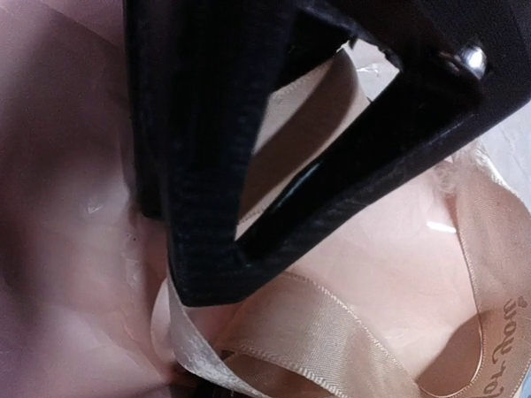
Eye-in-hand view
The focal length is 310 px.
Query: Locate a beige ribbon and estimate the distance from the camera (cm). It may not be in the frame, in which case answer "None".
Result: (x=337, y=340), 8.3 centimeters
